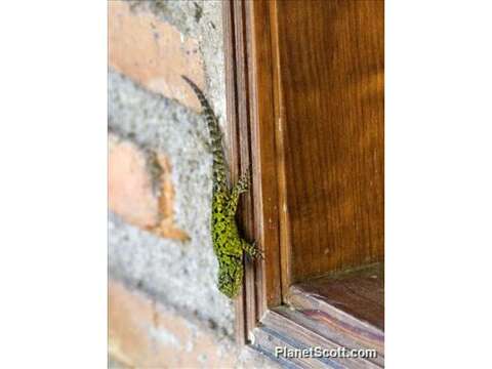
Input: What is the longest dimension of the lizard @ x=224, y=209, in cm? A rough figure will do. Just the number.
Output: 16
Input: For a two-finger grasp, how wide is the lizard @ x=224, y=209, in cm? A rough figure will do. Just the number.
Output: 2
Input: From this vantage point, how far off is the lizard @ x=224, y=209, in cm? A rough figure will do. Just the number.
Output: 97
